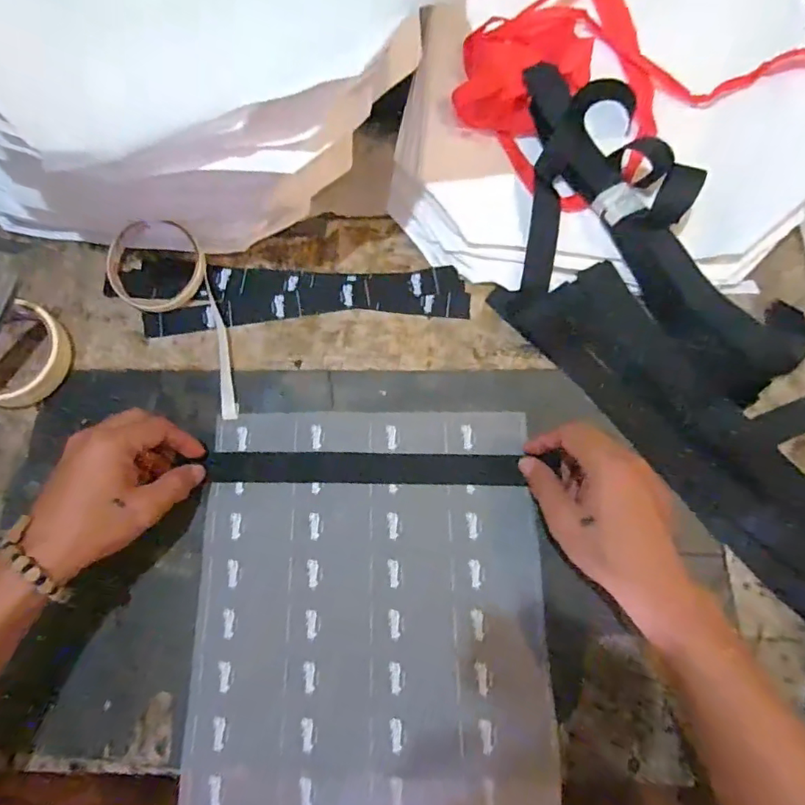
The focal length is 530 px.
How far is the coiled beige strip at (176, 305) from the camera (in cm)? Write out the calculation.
Edges: (106, 253), (238, 406)
Actual size ~ 17.6 cm
Size in the image = sqrt((238 - 106)**2 + (406 - 253)**2) = 202 px
Depth = focal length * actual size / size in the image = 530 * 17.6 / 202 = 46.2 cm
